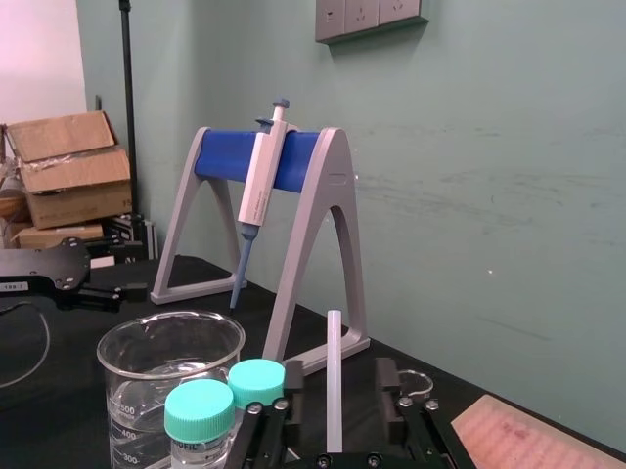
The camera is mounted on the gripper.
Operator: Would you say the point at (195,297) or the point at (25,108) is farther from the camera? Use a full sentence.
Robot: Seen from the camera, of the point at (195,297) and the point at (25,108) the further one is the point at (25,108).
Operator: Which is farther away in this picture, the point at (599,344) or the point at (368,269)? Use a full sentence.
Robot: From the camera's viewpoint, the farther of the point at (599,344) and the point at (368,269) is the point at (368,269).
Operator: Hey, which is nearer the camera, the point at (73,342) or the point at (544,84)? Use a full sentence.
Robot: Of the two, the point at (73,342) and the point at (544,84), the one nearest the camera is the point at (73,342).
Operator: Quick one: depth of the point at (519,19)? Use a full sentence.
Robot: The point at (519,19) sits 57.8 centimeters from the camera.
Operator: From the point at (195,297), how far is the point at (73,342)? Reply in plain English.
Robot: Straight-line distance, the point at (195,297) to the point at (73,342): 19.1 centimeters.
